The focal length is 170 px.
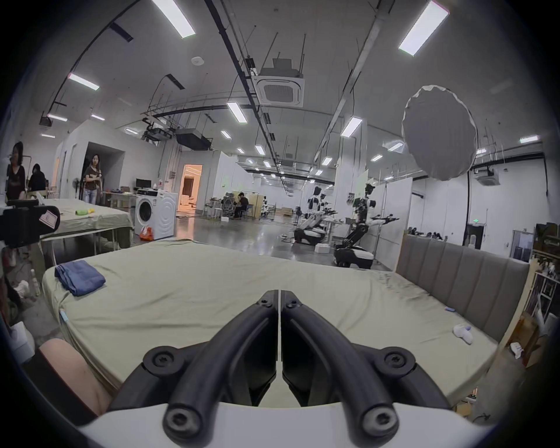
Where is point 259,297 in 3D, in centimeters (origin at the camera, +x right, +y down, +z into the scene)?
(-8.5, 30.0, 63.3)

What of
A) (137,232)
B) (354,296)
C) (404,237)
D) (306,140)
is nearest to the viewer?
(354,296)

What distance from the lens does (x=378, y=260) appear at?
3230 mm

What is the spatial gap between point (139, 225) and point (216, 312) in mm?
2966

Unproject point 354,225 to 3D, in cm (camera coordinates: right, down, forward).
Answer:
(135.2, 1.5, 281.3)

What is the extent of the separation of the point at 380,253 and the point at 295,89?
3904 mm

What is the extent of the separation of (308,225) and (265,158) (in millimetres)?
5738

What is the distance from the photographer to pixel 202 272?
75.3cm

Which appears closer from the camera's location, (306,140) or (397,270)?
(397,270)

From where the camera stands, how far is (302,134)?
26.503 feet

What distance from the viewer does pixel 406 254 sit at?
3.599 ft

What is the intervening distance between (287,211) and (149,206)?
6.74 m

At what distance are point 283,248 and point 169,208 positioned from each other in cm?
249.2

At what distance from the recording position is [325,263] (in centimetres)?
291.5

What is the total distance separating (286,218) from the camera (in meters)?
8.38

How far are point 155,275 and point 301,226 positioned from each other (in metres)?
4.05

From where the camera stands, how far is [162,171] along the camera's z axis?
641.0 cm

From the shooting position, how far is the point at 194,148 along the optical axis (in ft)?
22.31

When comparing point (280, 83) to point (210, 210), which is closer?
point (280, 83)

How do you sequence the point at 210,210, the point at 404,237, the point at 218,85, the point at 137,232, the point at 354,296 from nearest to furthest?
the point at 354,296 < the point at 404,237 < the point at 137,232 < the point at 218,85 < the point at 210,210

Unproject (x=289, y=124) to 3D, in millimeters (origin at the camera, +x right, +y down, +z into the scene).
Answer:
(477, -5020, 7399)

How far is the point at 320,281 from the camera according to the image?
91.5 cm
